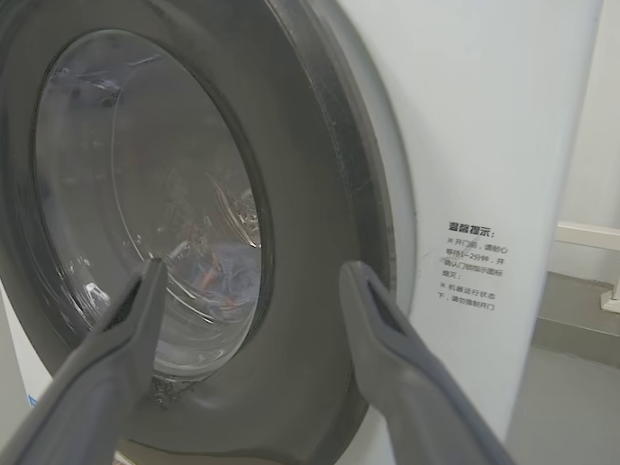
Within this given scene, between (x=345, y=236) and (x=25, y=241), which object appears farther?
(x=25, y=241)

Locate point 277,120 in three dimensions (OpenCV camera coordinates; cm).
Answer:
(-1.6, -5.6, 21.9)

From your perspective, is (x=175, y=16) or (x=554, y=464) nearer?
(x=175, y=16)

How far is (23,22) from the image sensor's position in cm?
31.1

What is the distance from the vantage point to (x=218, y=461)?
1.023 feet

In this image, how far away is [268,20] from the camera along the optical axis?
0.20m

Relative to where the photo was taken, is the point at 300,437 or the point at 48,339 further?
the point at 48,339

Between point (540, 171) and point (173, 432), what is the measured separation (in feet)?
1.00

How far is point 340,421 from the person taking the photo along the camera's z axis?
0.25 m

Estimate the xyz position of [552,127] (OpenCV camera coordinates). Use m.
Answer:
(0.103, -0.045, 0.201)

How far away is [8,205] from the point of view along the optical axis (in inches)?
16.09

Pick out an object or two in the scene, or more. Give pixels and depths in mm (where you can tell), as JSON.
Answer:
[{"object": "door", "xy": [313, 193], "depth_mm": 219}, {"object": "glass", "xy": [227, 272]}]

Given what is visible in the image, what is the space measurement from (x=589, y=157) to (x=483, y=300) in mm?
813

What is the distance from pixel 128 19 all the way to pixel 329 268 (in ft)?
0.68

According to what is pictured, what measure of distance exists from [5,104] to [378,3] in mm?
346

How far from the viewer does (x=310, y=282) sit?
0.778 ft

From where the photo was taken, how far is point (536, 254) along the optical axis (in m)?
0.22

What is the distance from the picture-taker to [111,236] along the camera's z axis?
1.426ft
